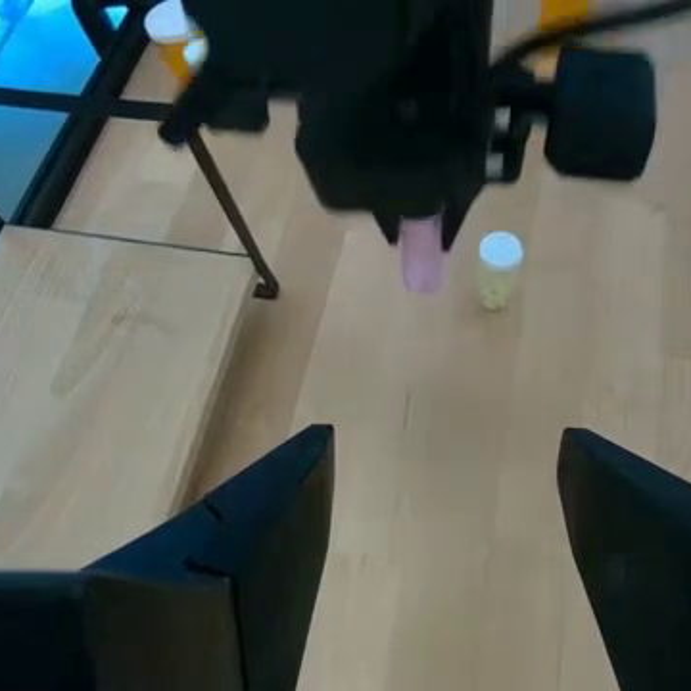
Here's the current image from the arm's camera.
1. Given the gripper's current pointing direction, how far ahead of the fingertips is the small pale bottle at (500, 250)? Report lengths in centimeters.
~29.1 cm
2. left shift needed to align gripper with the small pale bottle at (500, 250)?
no
